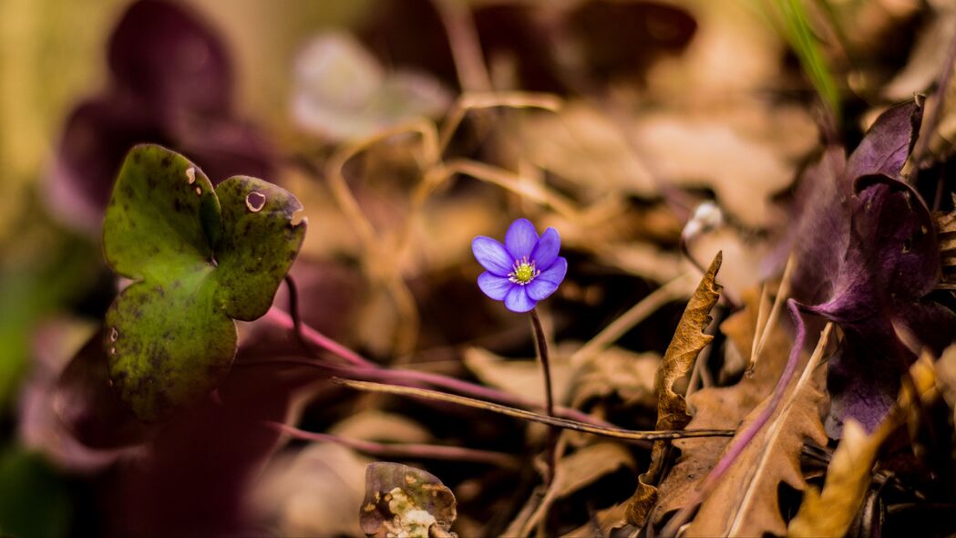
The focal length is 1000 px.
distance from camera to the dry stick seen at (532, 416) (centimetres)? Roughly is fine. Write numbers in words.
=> twenty-five centimetres
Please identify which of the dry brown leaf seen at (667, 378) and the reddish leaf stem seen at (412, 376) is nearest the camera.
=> the dry brown leaf
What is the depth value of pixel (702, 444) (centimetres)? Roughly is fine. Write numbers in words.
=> twenty-five centimetres
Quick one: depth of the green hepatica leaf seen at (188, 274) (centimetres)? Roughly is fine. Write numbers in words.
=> twenty-six centimetres
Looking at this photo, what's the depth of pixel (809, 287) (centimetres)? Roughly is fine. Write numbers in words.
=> twenty-seven centimetres
